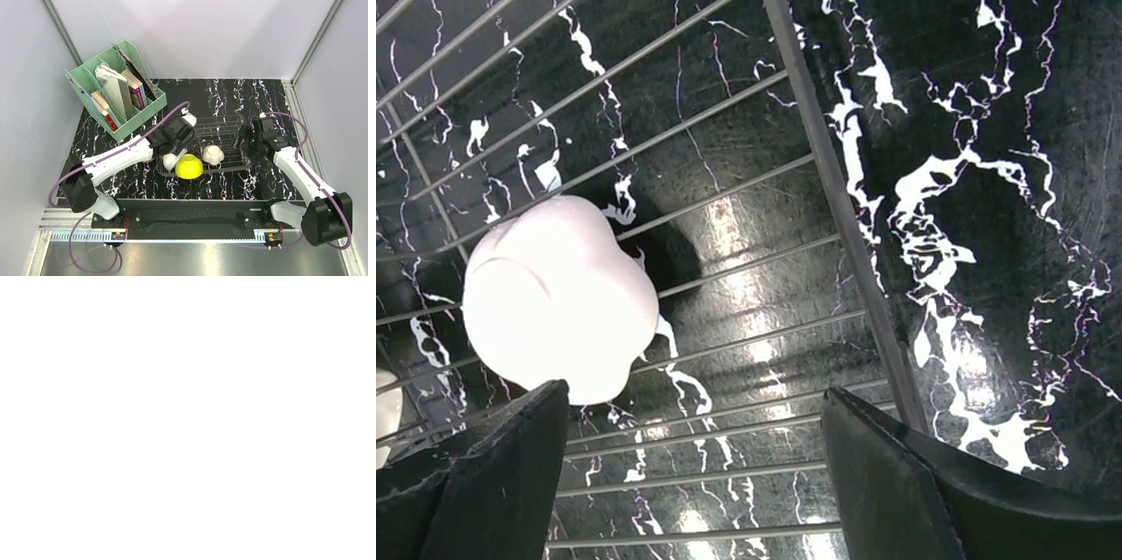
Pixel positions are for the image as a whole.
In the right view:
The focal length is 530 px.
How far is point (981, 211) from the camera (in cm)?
19.3
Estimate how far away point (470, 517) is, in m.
0.087
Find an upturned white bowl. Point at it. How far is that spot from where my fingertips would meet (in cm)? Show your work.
Where the fingertips would meet: at (689, 398), depth ≈ 14.9 cm
Upturned white bowl: at (560, 298), depth ≈ 21.0 cm
Ahead = object depth - fingertip depth = 21.0 - 14.9 = 6.1 cm
Right of the fingertips ≈ -5.3 cm
Down from the fingertips ≈ -3.2 cm
Distance = √(ahead² + right² + down²) = √(6.1² + (-5.3)² + (-3.2)²) = 8.7 cm
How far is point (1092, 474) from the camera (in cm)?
21.2
